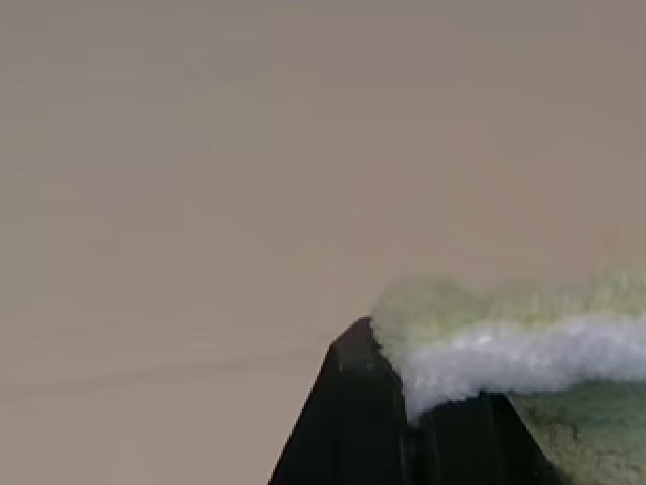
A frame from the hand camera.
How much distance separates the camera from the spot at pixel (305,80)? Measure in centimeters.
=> roughly 44.7cm
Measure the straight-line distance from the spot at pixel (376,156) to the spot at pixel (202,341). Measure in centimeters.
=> roughly 12.8cm
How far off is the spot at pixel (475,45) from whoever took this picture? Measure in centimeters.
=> roughly 45.2cm
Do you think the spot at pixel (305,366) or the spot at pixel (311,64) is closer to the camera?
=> the spot at pixel (305,366)
